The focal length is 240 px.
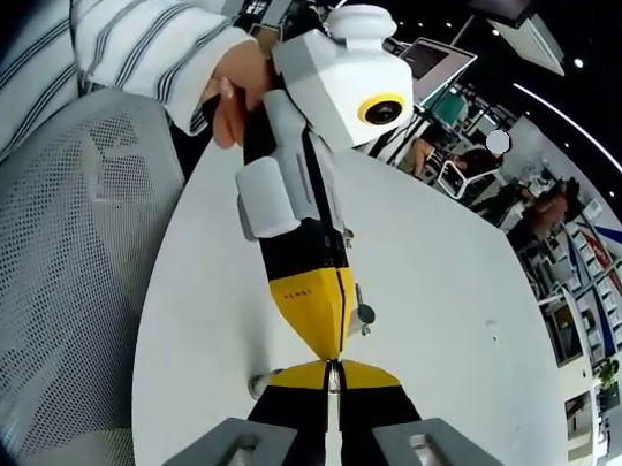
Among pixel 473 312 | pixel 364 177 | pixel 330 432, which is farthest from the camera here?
pixel 364 177

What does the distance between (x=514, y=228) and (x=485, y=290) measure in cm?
355.8

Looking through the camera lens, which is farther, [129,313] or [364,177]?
[364,177]

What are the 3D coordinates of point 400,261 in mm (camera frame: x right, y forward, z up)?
(146, 379, -46)

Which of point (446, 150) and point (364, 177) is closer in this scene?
point (364, 177)

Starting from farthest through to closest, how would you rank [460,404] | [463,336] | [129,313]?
[463,336] > [460,404] > [129,313]

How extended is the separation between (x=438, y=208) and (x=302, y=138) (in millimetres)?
599

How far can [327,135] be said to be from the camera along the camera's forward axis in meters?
0.142

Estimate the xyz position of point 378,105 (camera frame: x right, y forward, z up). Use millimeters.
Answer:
(35, 117, 70)

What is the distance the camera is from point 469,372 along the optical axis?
0.286m

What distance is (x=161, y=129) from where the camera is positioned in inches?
9.48

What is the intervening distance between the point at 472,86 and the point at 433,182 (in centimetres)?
100.2

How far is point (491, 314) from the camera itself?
1.358 feet

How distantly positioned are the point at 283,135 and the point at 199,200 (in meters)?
0.229

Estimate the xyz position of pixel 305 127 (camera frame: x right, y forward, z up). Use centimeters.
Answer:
(-0.3, 12.4, 5.8)

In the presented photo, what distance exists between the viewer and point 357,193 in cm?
45.5

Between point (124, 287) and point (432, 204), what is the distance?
679mm

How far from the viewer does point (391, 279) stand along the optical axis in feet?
1.128

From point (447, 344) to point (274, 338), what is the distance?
269mm

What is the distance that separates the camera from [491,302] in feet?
1.466

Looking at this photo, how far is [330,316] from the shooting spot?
0.100m

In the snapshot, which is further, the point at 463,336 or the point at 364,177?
the point at 364,177

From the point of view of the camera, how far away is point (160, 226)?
262mm
